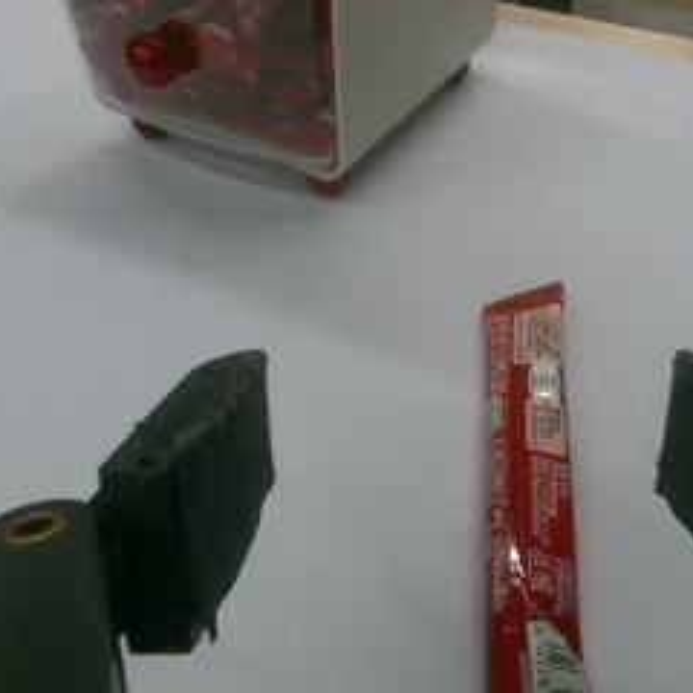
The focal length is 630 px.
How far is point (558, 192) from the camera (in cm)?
26.6
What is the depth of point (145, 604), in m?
0.069
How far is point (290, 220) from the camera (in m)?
0.245
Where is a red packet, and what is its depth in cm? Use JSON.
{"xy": [535, 665], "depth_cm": 12.8}
